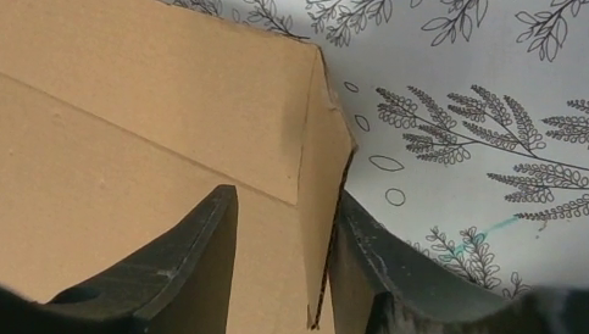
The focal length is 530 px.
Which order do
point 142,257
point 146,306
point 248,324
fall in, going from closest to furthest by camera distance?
point 146,306
point 142,257
point 248,324

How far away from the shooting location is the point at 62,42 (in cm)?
23.2

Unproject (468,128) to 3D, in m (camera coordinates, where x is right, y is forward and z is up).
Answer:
(0.052, 0.157, 0.012)

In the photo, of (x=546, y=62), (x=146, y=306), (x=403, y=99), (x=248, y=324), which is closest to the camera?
(x=146, y=306)

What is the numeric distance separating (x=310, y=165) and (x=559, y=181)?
7.4cm

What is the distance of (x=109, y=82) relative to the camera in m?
0.229

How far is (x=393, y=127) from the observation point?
167 mm

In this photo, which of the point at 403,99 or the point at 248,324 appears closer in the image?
the point at 403,99

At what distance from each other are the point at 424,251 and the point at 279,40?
0.274 ft

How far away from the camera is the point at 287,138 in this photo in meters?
0.193

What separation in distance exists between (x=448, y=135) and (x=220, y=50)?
3.43 inches

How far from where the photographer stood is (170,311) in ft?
0.212

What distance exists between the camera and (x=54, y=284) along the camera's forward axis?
11.01 inches

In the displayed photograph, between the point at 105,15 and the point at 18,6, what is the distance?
57 mm

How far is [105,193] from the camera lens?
0.820 feet

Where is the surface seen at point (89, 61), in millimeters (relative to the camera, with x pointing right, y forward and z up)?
(-91, 229, 47)

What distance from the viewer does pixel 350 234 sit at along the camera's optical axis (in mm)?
105

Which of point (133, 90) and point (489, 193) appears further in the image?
point (133, 90)

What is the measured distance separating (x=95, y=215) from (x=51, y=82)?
0.067m

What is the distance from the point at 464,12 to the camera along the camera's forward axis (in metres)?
0.150

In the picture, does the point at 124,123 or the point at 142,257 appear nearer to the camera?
the point at 142,257

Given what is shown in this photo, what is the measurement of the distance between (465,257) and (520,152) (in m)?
0.037

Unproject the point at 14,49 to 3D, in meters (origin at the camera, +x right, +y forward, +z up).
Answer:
(-0.138, 0.252, 0.058)
